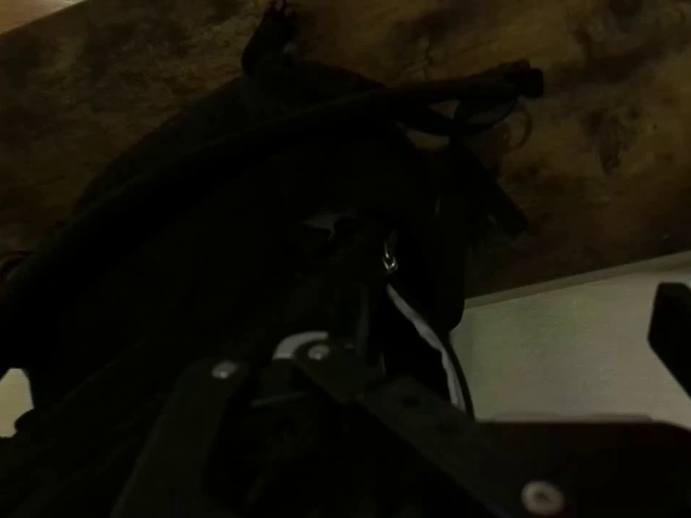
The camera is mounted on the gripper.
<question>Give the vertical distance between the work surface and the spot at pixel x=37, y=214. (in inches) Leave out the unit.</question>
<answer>0.0</answer>
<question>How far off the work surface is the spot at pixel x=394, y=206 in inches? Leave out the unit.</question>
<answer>6.7</answer>
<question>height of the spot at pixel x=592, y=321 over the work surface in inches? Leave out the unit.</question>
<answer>1.4</answer>
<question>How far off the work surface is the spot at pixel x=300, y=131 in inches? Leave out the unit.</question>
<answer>5.5</answer>
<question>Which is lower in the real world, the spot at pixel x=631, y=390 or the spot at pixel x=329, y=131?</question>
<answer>spot at pixel x=631, y=390</answer>
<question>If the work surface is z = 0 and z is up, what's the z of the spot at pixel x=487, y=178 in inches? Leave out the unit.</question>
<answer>0.6</answer>
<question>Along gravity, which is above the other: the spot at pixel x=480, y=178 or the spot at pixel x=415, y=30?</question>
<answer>spot at pixel x=480, y=178</answer>
